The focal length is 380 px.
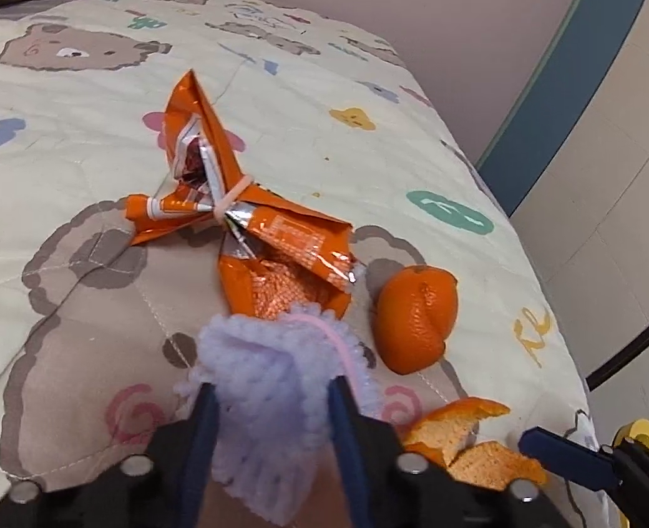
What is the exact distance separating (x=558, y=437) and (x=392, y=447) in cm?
12.5

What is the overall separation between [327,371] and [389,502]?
5.8 centimetres

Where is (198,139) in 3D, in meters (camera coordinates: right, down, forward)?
(-0.050, -0.052, 0.146)

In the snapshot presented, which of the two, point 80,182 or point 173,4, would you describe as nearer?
point 80,182

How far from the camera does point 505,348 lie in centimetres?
22.3

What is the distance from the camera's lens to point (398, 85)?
2.324 feet

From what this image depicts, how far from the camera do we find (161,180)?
0.716ft

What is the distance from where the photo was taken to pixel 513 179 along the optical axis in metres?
1.431

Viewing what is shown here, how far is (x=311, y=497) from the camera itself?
124 millimetres

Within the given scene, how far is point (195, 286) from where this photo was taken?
17.2 cm

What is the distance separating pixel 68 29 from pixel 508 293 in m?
0.637

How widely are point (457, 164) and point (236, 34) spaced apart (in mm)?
462

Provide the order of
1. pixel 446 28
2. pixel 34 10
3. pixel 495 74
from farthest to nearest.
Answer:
1. pixel 495 74
2. pixel 446 28
3. pixel 34 10

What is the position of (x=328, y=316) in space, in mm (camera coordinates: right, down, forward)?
(2, 20, 145)

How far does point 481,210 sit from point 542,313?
5.25 inches

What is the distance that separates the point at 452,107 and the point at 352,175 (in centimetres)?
145.9

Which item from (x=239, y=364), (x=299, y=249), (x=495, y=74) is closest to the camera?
(x=239, y=364)

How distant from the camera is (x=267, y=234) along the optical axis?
0.496 feet

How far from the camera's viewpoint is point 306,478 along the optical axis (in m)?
0.113

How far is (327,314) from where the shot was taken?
0.479ft

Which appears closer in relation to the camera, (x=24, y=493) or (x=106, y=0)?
(x=24, y=493)

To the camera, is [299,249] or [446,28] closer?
[299,249]

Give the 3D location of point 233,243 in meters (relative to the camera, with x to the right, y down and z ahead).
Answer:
(-0.038, -0.009, 0.158)
